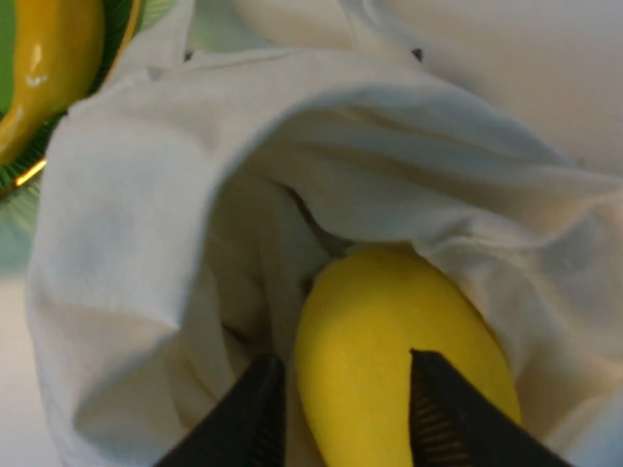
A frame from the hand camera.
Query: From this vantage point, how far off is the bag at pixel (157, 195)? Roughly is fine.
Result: 16 cm
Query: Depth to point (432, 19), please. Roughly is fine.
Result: 26 cm
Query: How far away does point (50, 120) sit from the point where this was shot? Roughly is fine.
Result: 23 cm
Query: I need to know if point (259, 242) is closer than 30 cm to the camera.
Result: yes
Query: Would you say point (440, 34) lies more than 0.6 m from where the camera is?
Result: no
